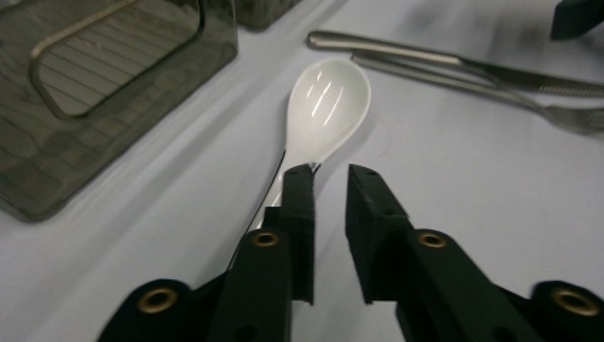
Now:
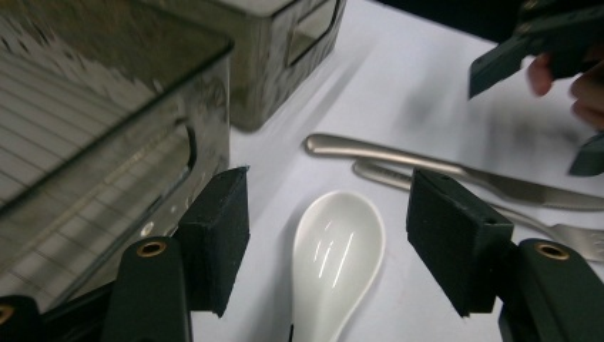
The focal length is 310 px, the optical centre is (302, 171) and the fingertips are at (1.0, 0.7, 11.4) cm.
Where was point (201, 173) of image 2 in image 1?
[211, 44]
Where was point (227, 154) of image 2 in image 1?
[235, 45]
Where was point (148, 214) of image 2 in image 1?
[160, 63]
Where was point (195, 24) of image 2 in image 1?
out of view
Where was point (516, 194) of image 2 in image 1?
[514, 81]
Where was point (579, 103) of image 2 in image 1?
out of view
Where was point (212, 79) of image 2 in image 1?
out of view
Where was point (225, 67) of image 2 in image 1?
out of view
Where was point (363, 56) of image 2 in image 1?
out of view
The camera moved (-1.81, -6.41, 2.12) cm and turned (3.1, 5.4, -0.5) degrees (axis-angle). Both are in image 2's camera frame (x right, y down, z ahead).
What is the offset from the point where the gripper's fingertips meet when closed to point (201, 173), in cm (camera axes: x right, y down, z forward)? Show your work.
Same point in image 1: (211, 44)
Lens distortion: small
With the camera's turn undone = (211, 44) rotated by (-3.1, -5.4, 0.5) degrees = (182, 59)
Parallax in y = 59 - 173 = -114 px
Pixels from centre = 59 - 171 = -112 px
Depth = (focal length * move down - pixels from centre * move ahead) / parallax = (310 * (-6.41) - (-112) * 2.12) / (-114) = (-1987.1 - (-237.44)) / (-114) = -1749.66 / (-114) = 15.3 cm
Right of the camera = (x - centre x) * depth / focal length = (201 - 302) * 15.3 / 310 = -5.0 cm
Down from the camera = (y - centre y) * depth / focal length = (173 - 171) * 15.3 / 310 = 0.1 cm
Offset = (right, down, depth) - fingertips = (-5.0, 0.1, 15.3) - (1.0, 0.7, 11.4) = (-6.0, -0.6, 3.9) cm
If I closed now, would that point be between the fingertips? no
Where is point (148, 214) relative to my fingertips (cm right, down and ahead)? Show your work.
Same point in image 1: (160, 63)
Lens distortion: small
With the camera's turn undone = (160, 63) rotated by (-3.1, -5.4, 0.5) degrees = (127, 75)
Parallax in y = 75 - 214 = -139 px
Pixels from centre = 75 - 171 = -96 px
Depth = (focal length * move down - pixels from centre * move ahead) / parallax = (310 * (-6.41) - (-96) * 2.12) / (-139) = (-1987.1 - (-203.52)) / (-139) = -1783.58 / (-139) = 12.8 cm
Right of the camera = (x - centre x) * depth / focal length = (148 - 302) * 12.8 / 310 = -6.4 cm
Down from the camera = (y - centre y) * depth / focal length = (214 - 171) * 12.8 / 310 = 1.8 cm
Offset = (right, down, depth) - fingertips = (-6.4, 1.8, 12.8) - (1.0, 0.7, 11.4) = (-7.4, 1.1, 1.4) cm
If I closed now, would that point be between the fingertips? no
